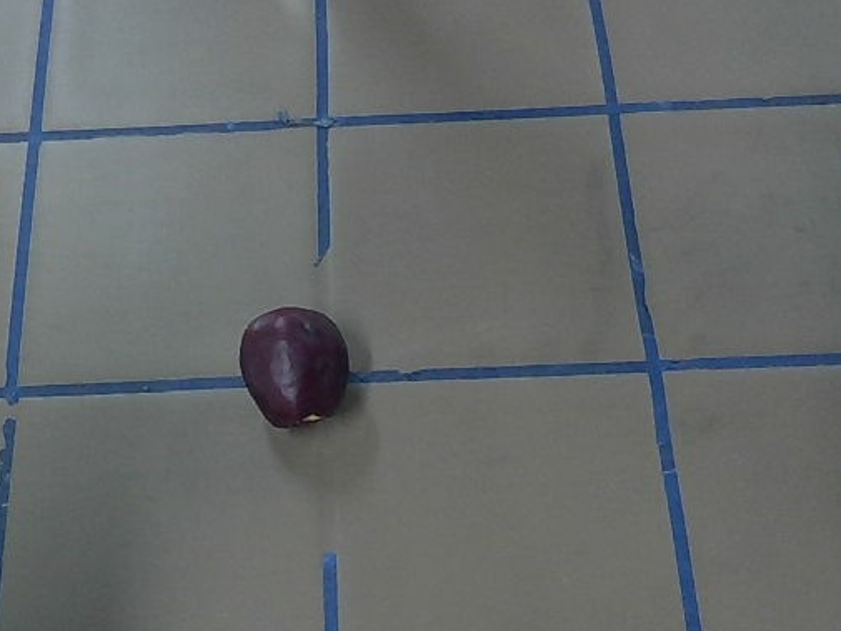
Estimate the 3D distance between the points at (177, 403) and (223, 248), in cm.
14.2
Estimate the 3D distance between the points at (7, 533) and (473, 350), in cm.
37.4
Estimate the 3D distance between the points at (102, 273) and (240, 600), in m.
0.295
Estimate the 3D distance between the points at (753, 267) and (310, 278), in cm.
34.5
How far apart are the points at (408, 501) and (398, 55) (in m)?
0.406
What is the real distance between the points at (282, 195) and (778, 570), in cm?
47.2
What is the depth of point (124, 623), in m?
0.819
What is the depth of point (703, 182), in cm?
94.1
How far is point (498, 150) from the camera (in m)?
0.956
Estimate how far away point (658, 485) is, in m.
0.836
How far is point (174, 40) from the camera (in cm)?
103.2
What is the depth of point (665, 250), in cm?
91.4
